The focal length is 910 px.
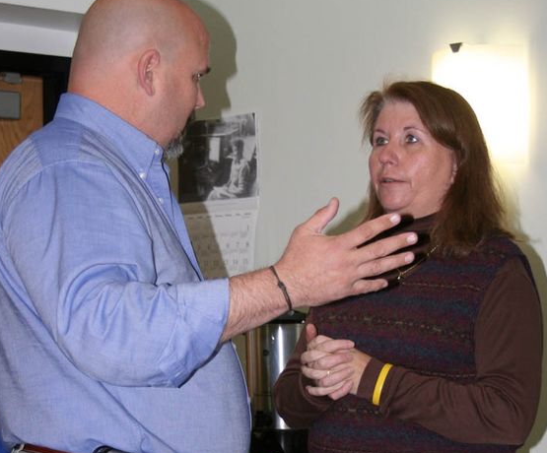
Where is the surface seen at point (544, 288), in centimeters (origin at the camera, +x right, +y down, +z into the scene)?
(69, 16, 234)

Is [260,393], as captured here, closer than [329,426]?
No

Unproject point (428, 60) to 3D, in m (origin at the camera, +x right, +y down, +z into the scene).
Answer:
(0.45, -0.48, 2.63)

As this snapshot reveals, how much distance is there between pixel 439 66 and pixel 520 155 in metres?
0.32

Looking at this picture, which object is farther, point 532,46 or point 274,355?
point 274,355

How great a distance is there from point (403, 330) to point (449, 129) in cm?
44

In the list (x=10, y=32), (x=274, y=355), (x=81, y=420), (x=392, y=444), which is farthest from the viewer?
(x=10, y=32)

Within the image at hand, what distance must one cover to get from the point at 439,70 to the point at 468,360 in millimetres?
969

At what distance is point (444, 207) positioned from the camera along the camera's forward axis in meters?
1.89

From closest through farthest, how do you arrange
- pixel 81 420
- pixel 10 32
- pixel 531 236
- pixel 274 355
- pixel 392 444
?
pixel 81 420, pixel 392 444, pixel 531 236, pixel 274 355, pixel 10 32

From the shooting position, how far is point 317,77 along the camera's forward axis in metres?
2.99

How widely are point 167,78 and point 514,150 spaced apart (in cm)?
116

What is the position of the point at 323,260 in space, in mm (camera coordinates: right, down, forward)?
(70, 48, 1279)

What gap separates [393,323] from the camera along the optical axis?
70.5 inches

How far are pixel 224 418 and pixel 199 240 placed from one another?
6.37 feet

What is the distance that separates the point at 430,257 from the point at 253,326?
0.62 m

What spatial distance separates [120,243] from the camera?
1268 mm

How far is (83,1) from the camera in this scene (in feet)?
11.5

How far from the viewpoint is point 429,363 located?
5.73ft

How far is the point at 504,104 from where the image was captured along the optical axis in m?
2.34

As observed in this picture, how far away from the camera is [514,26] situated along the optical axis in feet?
7.96

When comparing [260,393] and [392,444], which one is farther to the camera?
[260,393]

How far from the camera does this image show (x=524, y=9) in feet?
7.92
